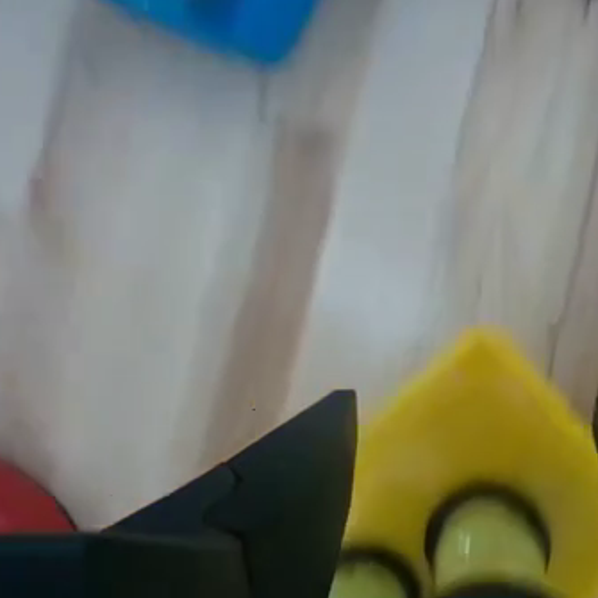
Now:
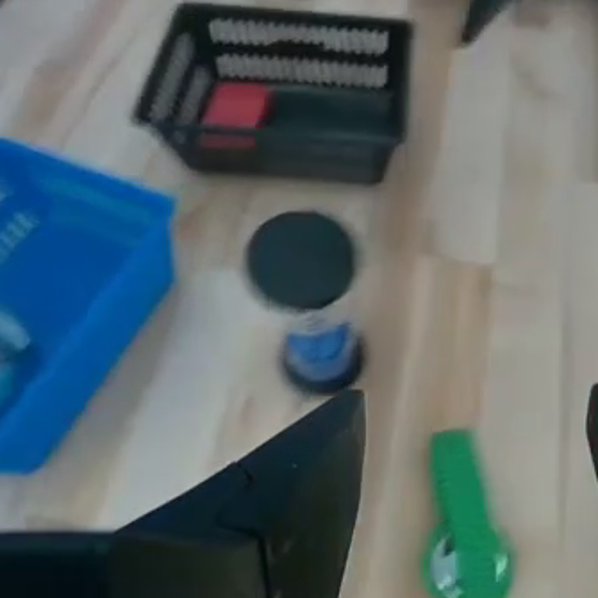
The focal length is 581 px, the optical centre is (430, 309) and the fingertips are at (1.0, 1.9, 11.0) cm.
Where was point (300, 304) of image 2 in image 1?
out of view
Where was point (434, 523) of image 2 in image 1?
out of view
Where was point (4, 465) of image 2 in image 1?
[241, 47]
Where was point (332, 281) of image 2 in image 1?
out of view
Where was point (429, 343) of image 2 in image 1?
out of view
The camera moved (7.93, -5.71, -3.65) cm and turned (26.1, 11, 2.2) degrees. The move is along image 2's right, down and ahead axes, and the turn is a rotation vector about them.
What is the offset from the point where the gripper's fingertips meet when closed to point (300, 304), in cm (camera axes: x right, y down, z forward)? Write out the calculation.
In image 1: out of view, so can't triangulate
Estimated depth: about 22.1 cm
Right of the camera = (x - centre x) * depth / focal length = (300 - 430) * 22.1 / 581 = -4.9 cm
Down from the camera = (y - centre y) * depth / focal length = (304 - 309) * 22.1 / 581 = -0.2 cm
From the fingertips = (right, down, depth) - fingertips = (-4.9, -0.2, 22.1) - (1.0, 1.9, 11.0) = (-5.9, -2.1, 11.1) cm
Between the fingers? no
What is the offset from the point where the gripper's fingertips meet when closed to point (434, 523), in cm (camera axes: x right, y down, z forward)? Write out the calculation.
In image 1: out of view, so can't triangulate
Estimated depth: about 27.9 cm
Right of the camera = (x - centre x) * depth / focal length = (434 - 430) * 27.9 / 581 = 0.2 cm
Down from the camera = (y - centre y) * depth / focal length = (523 - 309) * 27.9 / 581 = 10.3 cm
From the fingertips = (right, down, depth) - fingertips = (0.2, 10.3, 27.9) - (1.0, 1.9, 11.0) = (-0.8, 8.4, 16.9) cm
Between the fingers? no
